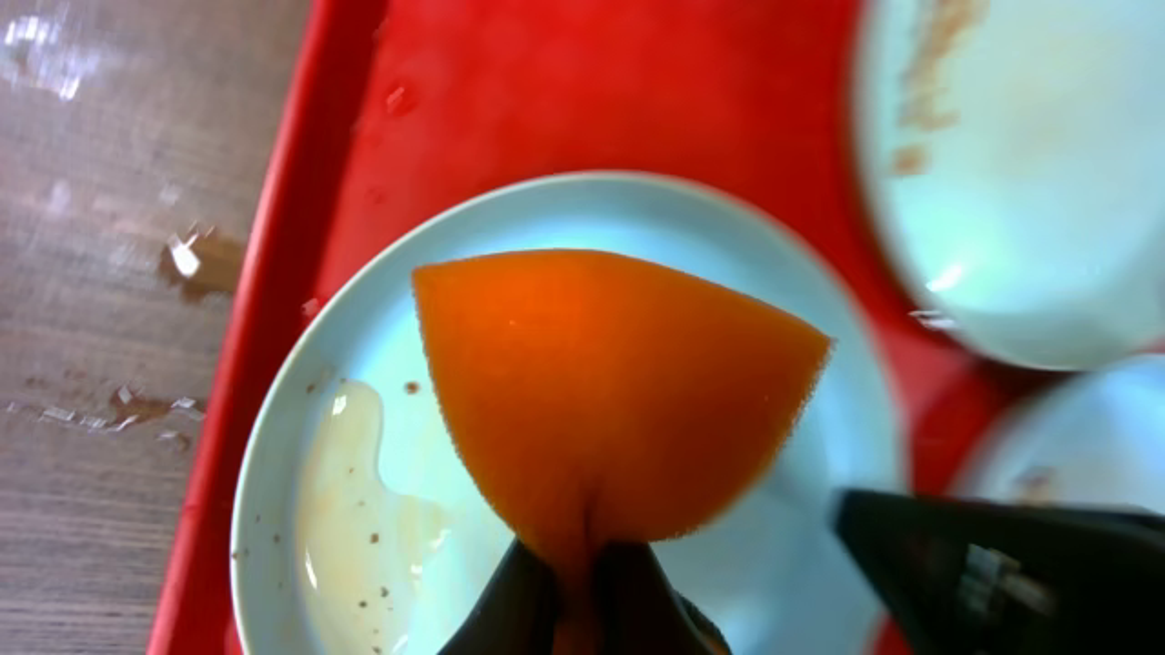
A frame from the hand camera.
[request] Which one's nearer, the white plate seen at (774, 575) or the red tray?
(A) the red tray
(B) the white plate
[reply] A
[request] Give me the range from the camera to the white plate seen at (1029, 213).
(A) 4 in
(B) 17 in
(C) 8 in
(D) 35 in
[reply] C
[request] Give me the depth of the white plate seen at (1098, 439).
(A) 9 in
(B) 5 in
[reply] A
